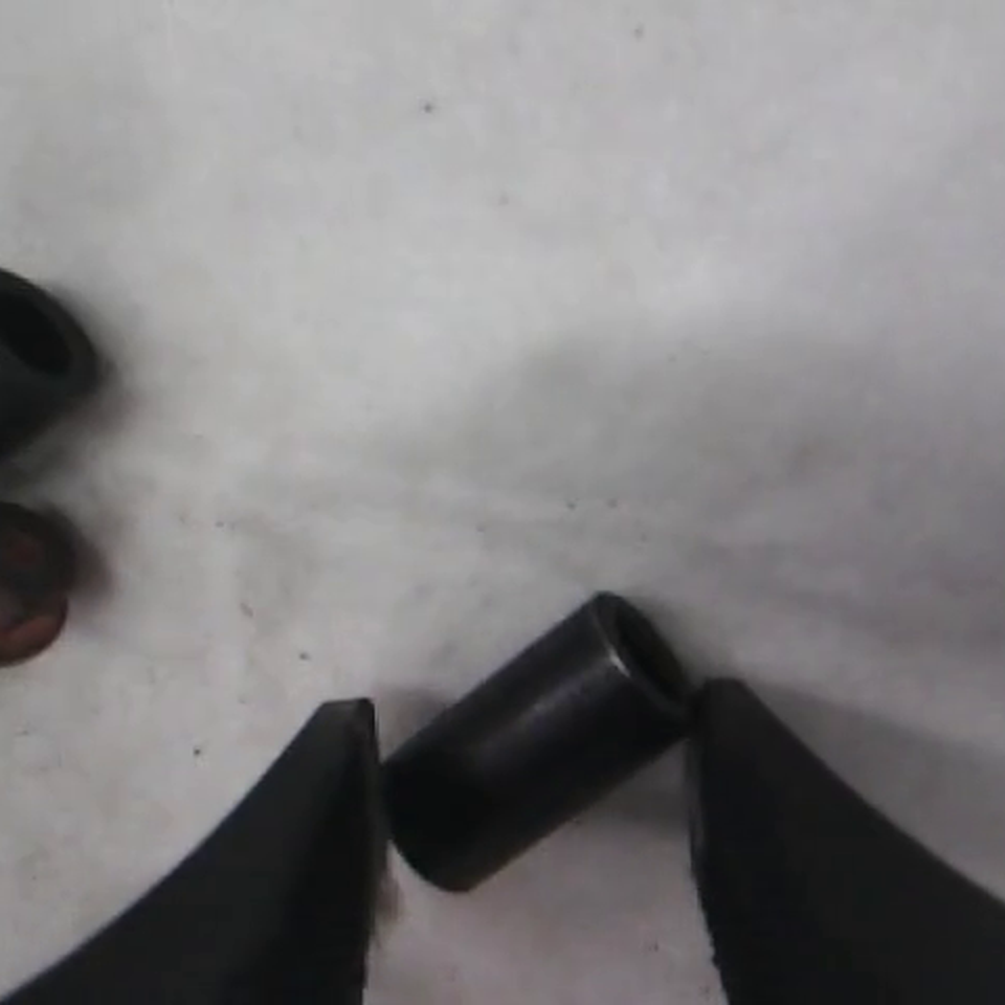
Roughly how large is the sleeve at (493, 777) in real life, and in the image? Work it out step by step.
Physical size ≈ 3.6 cm
Edge pixels: (400, 849), (666, 645)
Apparent size = √((666 - 400)² + (849 - 645)²) = 335 px
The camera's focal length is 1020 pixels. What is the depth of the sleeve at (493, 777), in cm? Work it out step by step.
Distance from the camera = focal length · physical size / apparent size = 1020 · 3.6 / 335 = 11.0 cm
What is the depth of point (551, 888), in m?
0.13
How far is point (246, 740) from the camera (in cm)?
12.8
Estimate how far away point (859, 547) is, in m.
0.11
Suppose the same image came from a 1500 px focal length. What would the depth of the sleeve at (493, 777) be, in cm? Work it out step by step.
Distance from the camera = focal length · physical size / apparent size = 1500 · 3.6 / 335 = 16.1 cm
